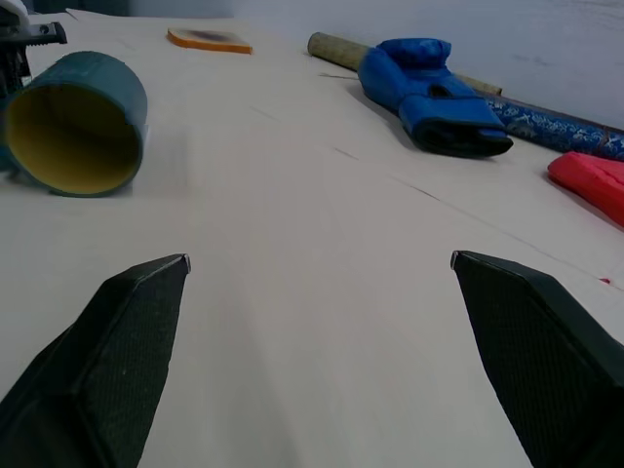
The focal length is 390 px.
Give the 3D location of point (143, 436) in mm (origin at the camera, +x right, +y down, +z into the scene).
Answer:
(-31, 39, 72)

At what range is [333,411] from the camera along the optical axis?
175mm

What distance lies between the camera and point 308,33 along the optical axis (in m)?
0.84

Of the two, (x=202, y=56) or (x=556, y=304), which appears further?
(x=202, y=56)

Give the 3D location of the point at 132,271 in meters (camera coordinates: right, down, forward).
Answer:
(-0.036, 0.008, 0.080)

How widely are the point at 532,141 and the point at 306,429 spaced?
633 mm

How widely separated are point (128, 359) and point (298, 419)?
12.3cm

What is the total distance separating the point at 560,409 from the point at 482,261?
0.04 meters

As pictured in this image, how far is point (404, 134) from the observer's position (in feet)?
1.72

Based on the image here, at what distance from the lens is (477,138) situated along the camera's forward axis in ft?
1.59

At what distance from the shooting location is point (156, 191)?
291 mm

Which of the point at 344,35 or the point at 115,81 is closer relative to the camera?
the point at 115,81

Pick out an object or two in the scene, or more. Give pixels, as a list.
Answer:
- mug (76, 126)

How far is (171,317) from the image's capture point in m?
0.09

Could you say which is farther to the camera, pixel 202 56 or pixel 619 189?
pixel 202 56

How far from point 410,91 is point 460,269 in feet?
1.61

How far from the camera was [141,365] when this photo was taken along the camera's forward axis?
7.3 cm

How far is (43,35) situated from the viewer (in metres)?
0.27
